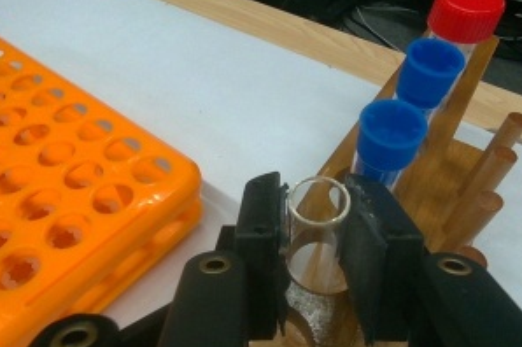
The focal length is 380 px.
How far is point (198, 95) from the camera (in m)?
0.296
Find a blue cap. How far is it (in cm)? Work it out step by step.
Position in the image: (433, 65)
Edge pixels: (403, 61), (453, 83)
Apparent size = sqrt((453 - 403)**2 + (83 - 61)**2) = 55 px
Real size ~ 1.5 cm
Depth = focal length * real size / apparent size = 380 * 1.5 / 55 = 10.4 cm
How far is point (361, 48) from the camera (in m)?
0.386
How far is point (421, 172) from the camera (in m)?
0.132
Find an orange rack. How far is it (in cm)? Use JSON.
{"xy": [51, 197], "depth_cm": 16.9}
